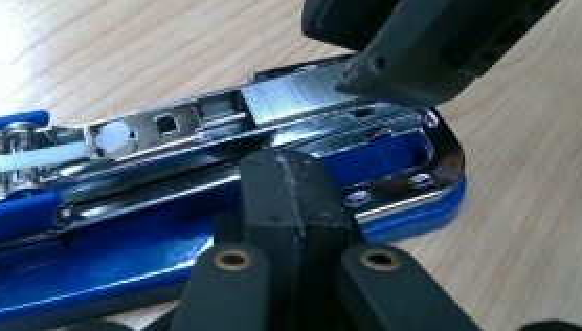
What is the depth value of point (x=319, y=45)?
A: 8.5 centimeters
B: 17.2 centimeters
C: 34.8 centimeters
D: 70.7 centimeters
B

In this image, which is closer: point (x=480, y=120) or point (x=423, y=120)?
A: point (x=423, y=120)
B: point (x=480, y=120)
A

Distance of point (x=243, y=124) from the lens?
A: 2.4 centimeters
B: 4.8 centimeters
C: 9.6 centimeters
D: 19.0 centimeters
C

